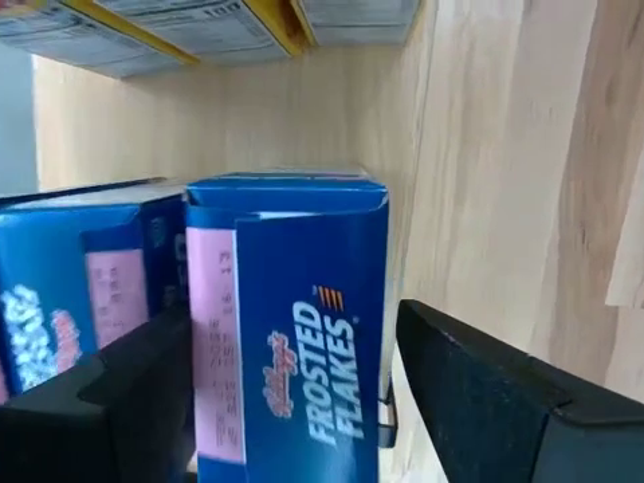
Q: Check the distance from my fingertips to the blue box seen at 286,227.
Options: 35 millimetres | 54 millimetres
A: 35 millimetres
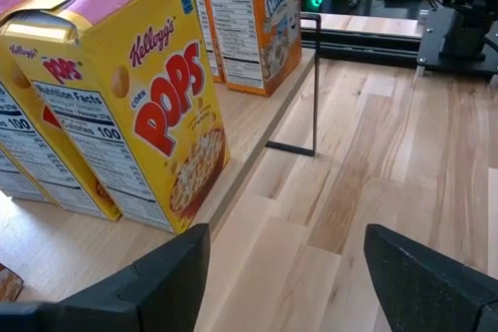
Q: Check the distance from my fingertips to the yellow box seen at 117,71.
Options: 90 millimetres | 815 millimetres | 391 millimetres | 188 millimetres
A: 90 millimetres
